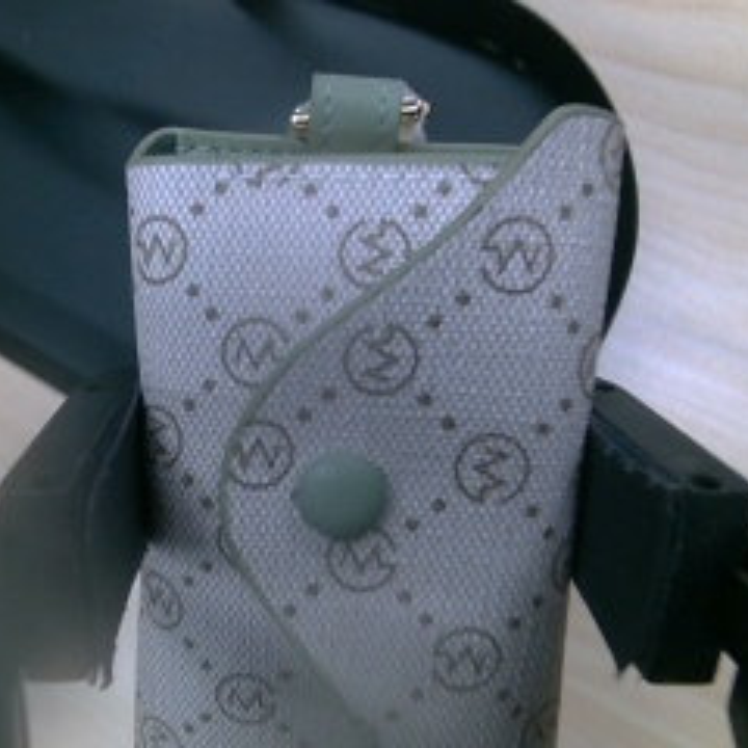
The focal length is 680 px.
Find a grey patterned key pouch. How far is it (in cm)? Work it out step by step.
Location: (375, 266)
Opposite edges: (148, 411), (587, 411)
Span in pixels = 587 - 148 = 439 px
Physical span ≈ 5.2 cm
Depth = focal length * physical span / span in pixels = 680 * 5.2 / 439 = 8.1 cm
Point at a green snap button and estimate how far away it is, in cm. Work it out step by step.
Location: (341, 490)
Opposite edges: (321, 534), (360, 456)
Span in pixels = sqrt((360 - 321)^2 + (534 - 456)^2) = 87 px
Physical span ≈ 1.0 cm
Depth = focal length * physical span / span in pixels = 680 * 1.0 / 87 = 7.8 cm
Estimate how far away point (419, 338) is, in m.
0.074
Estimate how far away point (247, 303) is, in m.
0.077
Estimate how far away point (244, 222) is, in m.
0.076
